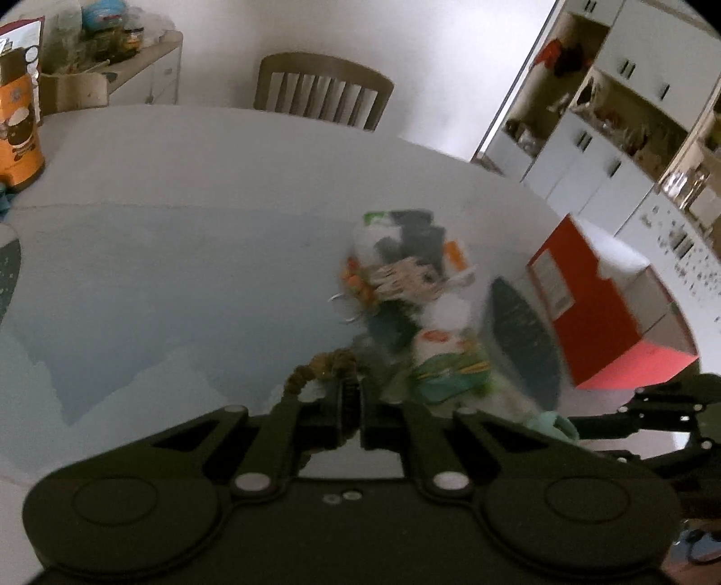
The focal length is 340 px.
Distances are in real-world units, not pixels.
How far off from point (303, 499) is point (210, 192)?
35.7 cm

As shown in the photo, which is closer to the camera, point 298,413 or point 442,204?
point 298,413

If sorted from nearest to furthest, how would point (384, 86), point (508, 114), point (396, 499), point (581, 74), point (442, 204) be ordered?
point (396, 499) → point (442, 204) → point (384, 86) → point (581, 74) → point (508, 114)

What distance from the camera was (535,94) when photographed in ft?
7.40

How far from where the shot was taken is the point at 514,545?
3.8cm

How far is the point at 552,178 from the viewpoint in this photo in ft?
6.93

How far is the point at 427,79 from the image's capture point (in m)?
1.04

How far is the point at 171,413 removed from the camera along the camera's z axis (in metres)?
0.19

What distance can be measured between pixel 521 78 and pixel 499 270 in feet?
9.73

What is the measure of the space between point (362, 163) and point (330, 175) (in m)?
0.08

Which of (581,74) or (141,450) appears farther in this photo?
(581,74)

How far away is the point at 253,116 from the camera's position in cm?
47.9

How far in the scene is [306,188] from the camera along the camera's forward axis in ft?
1.27

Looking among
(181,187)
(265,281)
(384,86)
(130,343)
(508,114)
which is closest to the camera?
(130,343)

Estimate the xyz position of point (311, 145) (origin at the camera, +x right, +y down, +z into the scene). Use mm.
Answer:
(-66, -243, 464)

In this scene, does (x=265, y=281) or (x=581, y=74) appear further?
(x=581, y=74)

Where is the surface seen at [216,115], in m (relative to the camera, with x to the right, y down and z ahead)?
(-0.227, -0.311, 0.451)

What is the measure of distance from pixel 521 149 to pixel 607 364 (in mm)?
2789

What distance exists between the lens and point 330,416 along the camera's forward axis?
96 mm

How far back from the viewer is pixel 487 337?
0.33 metres

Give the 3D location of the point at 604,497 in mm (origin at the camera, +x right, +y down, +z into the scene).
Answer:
(48, 37, 43)

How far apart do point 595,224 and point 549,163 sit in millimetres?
676

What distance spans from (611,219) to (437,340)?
7.212 feet
